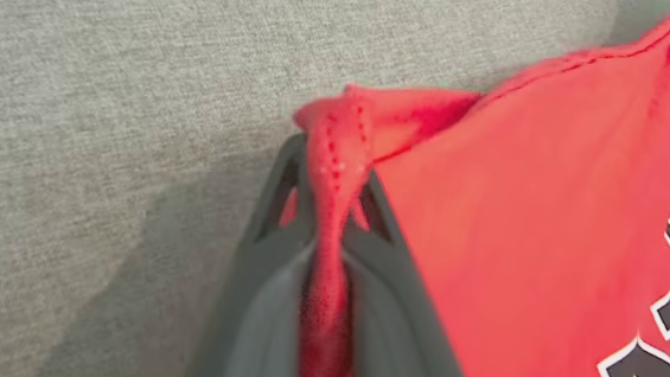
| more distant: point (243, 135) or point (414, 78) | point (414, 78) |
| sensor-to-point (237, 171) distance (cm) | 14.1 |
| point (414, 78) ↔ point (243, 135) distance (cm) | 6.9 |
| nearer to lens (point (546, 18) / point (177, 222)) | point (177, 222) |
| depth at point (69, 306) (cm) | 11.2 |
| viewer distance to point (519, 127) (cm) | 19.9 |
| spatial distance point (546, 18) to point (237, 171) (cm) | 17.4 |
